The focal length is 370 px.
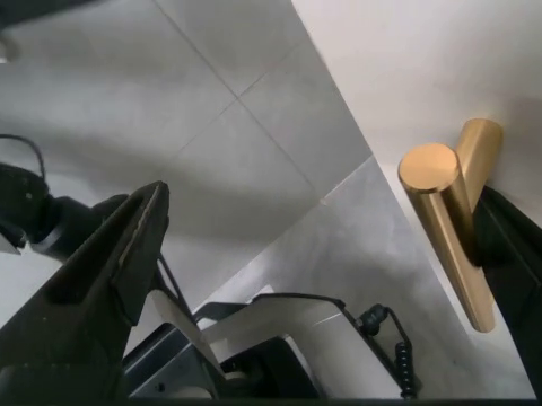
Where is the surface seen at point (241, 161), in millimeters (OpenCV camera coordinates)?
(-57, -80, 718)

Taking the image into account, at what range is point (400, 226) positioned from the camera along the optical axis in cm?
82.1

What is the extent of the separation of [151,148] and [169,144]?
0.030 metres

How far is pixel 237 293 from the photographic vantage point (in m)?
0.949

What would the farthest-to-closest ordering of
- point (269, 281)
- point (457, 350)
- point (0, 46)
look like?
point (269, 281)
point (457, 350)
point (0, 46)

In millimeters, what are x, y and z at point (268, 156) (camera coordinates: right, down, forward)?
(-5, -92, 727)

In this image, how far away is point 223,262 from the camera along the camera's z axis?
2.991 ft

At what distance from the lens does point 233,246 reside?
0.882 metres

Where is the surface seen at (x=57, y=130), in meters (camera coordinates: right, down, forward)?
(-0.318, -0.109, 0.561)

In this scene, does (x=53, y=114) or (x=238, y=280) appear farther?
(x=238, y=280)

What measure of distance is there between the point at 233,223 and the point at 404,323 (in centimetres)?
41.3

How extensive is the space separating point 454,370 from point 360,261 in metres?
0.284

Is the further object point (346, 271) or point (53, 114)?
point (346, 271)

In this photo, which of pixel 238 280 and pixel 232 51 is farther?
pixel 238 280

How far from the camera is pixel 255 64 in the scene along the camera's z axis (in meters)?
0.572

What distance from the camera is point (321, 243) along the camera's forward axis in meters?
0.906

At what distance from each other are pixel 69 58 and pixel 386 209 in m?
0.676

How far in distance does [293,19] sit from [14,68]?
1.242 ft

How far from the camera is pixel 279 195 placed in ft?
2.691

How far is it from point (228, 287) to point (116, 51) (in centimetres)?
64.4

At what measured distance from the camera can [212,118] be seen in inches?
24.76

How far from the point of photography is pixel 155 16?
48.5 cm

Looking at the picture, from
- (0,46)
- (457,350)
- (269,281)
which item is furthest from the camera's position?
(269,281)
